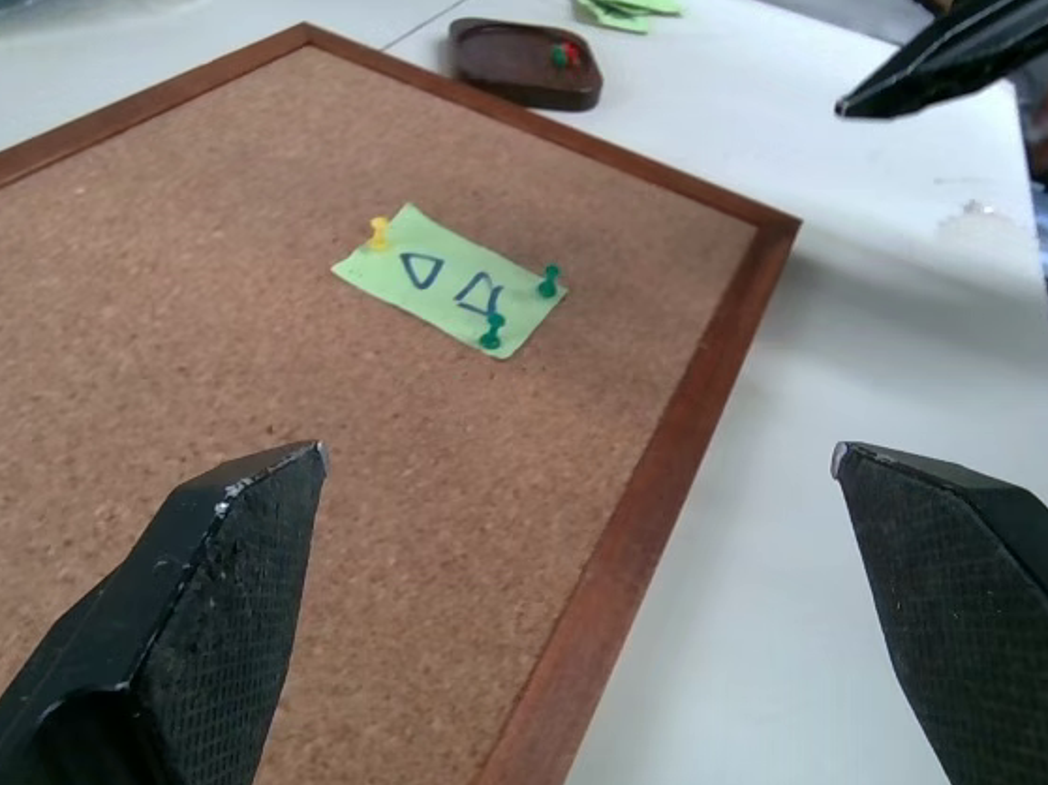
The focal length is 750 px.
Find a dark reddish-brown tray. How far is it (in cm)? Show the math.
Location: (526, 62)
Edge pixels: (447, 55), (602, 75)
Apparent size = sqrt((602 - 447)**2 + (75 - 55)**2) = 156 px
Real size ~ 9.2 cm
Depth = focal length * real size / apparent size = 750 * 9.2 / 156 = 44.2 cm
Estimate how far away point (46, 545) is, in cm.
19.5
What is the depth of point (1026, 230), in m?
0.422
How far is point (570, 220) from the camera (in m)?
0.336
